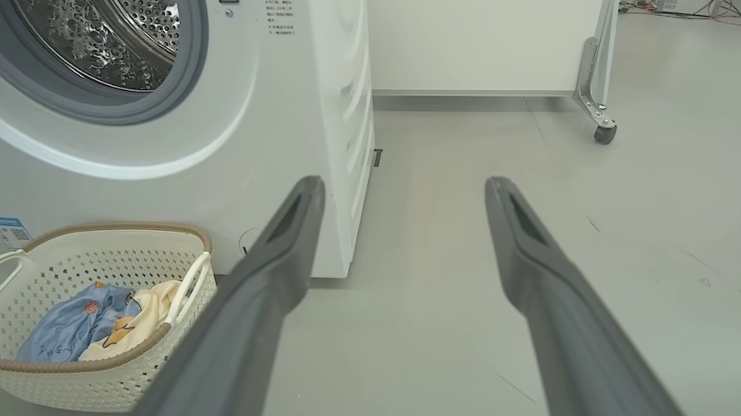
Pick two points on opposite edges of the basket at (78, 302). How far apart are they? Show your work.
Real span ≈ 25.5 cm
Edges: (78, 225), (78, 410)
Span in the image = 410 - 225 = 185 px
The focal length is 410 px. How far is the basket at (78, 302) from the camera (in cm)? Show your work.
Depth = focal length · real span / span in the image = 410 · 25.5 / 185 = 56.5 cm
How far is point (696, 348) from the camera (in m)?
0.560
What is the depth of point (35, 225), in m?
0.624
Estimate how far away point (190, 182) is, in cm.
55.9
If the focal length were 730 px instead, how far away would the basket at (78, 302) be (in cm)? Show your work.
Depth = focal length · real span / span in the image = 730 · 25.5 / 185 = 100.6 cm
